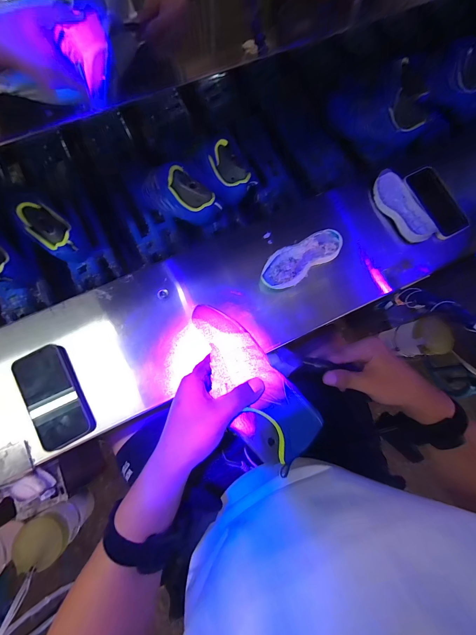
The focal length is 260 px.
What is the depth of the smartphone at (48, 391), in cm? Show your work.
Edges: (34, 351), (72, 442)
True size across the line of sight ≈ 16.2 cm
Size in pixels = sqrt((72 - 34)^2 + (442 - 351)^2) = 99 px
Distance = focal length * true size / size in pixels = 260 * 16.2 / 99 = 42.5 cm
